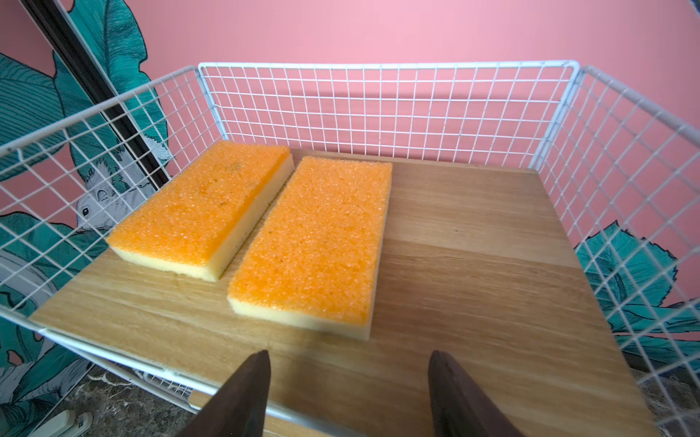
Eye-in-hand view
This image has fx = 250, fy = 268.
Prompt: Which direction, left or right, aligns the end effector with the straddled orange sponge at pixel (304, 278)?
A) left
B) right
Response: A

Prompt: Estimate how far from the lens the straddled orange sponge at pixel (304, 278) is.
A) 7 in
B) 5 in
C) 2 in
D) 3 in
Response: B

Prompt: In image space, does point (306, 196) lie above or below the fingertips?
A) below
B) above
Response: B

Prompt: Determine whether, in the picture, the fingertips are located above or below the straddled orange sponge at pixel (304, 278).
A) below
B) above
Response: A

